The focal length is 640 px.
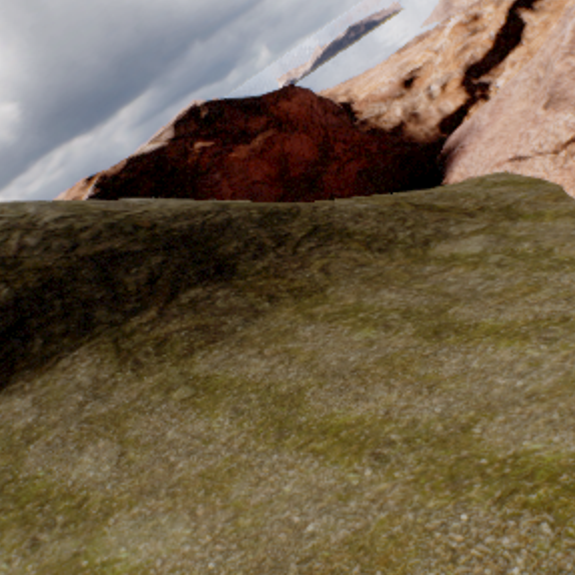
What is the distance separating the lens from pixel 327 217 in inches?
670

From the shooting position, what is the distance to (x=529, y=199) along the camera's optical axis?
55.5 feet

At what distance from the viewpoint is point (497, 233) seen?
14.8 m

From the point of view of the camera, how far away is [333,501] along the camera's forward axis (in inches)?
246

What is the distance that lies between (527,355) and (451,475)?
9.29 ft

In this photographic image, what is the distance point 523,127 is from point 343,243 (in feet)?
35.5

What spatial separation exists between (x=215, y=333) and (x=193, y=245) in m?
3.73

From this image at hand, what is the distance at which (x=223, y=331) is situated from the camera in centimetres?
1232

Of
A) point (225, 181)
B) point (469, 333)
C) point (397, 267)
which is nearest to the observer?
point (469, 333)

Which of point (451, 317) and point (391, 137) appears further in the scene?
point (391, 137)

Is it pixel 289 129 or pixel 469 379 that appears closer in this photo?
pixel 469 379

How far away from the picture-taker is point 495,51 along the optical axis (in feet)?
139

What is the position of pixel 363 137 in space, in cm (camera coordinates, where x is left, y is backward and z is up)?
(-405, -3410, 808)

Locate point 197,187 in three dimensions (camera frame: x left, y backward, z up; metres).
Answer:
(4.00, -28.19, 4.47)

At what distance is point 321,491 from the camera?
652cm

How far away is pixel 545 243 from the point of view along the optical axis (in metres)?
13.1

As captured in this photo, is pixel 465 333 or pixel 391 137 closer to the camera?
pixel 465 333

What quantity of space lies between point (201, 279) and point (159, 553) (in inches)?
317

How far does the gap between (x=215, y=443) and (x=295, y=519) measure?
2736 mm

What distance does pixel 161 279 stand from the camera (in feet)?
46.2

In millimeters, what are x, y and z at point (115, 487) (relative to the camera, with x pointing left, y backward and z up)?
(2251, -8404, -2599)

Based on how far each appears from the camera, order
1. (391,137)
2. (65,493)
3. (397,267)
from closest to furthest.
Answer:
(65,493) < (397,267) < (391,137)

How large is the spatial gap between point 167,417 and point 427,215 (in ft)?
31.7
